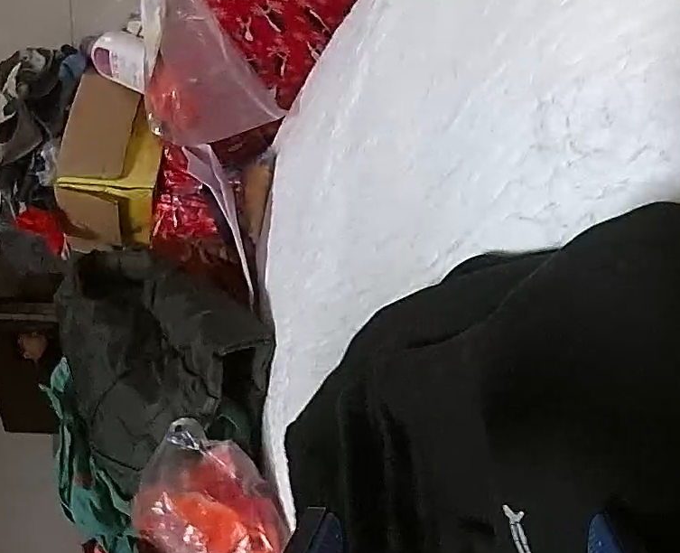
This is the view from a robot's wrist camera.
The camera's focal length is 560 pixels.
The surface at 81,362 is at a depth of 84.8 cm.
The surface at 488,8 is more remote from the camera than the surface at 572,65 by 6.8 cm.
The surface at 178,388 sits 72.2 cm from the camera.
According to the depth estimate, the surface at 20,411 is 336.6 cm from the camera.
